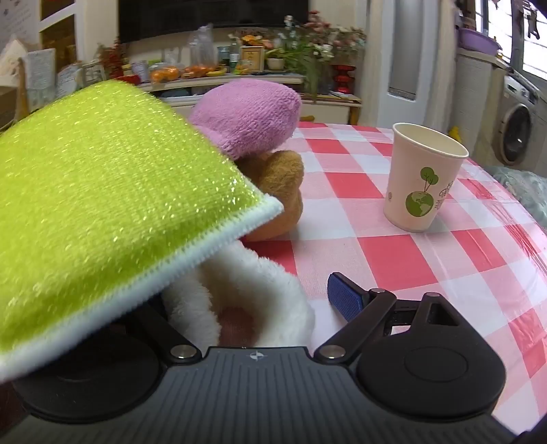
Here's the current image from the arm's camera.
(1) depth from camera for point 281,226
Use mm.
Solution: Approximately 221 mm.
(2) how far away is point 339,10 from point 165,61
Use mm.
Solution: Close to 900 mm.
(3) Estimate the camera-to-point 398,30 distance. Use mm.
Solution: Roughly 795 mm from the viewpoint.
